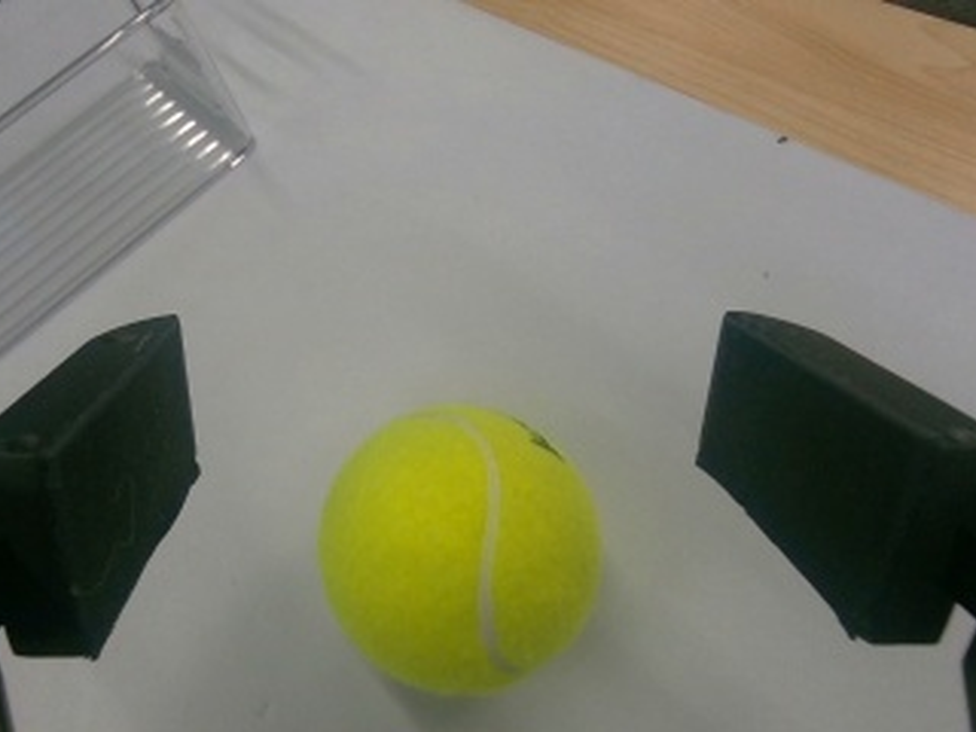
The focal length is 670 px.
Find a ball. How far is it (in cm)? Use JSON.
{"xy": [459, 550], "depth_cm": 13.3}
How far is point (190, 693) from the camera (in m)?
0.19
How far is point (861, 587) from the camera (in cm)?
7.3
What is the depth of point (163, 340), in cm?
8.9
